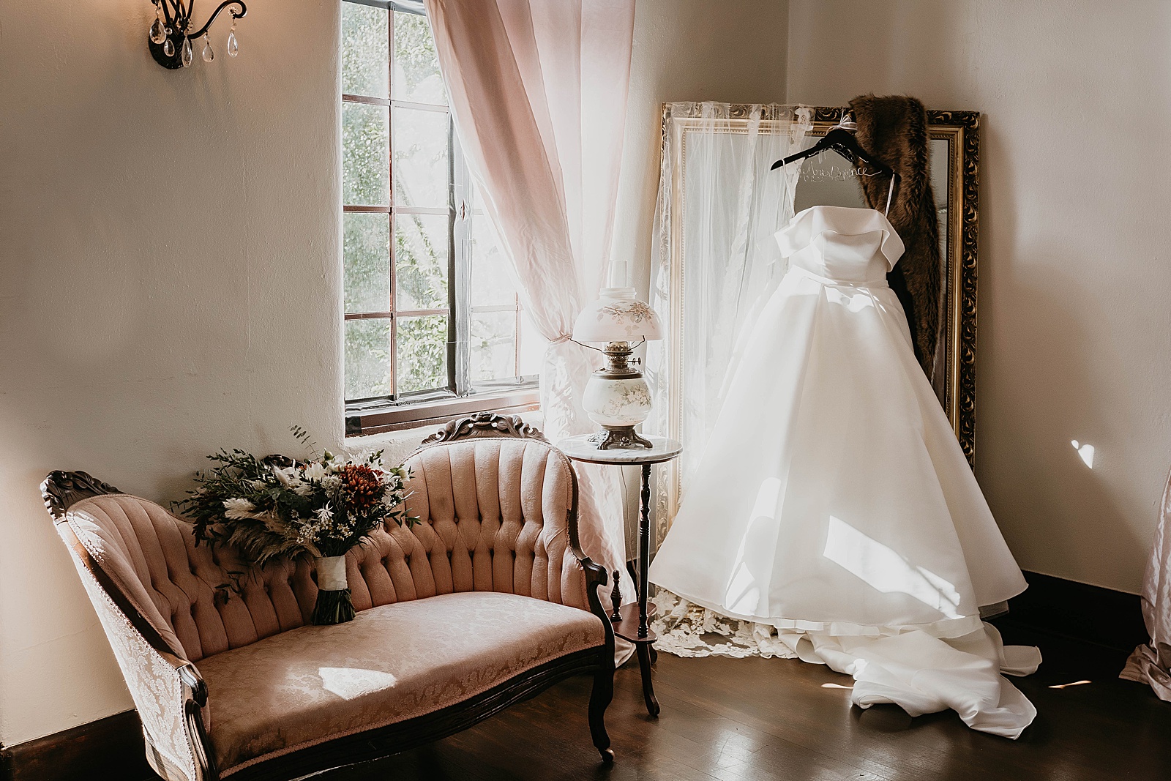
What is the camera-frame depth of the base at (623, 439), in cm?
335.0
